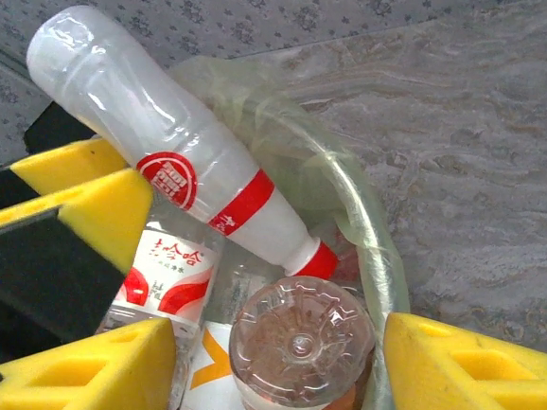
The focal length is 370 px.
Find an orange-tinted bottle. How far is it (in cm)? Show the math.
Location: (298, 346)
Edge pixels: (229, 348), (373, 348)
Size in the image = 373 - 229 = 144 px
True size ≈ 5.3 cm
Distance = focal length × true size / size in the image = 370 × 5.3 / 144 = 13.6 cm
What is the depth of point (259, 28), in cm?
60.8
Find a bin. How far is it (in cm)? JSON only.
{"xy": [364, 222], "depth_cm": 15.6}
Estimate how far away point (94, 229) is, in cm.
13.3
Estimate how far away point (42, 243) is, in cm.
12.4
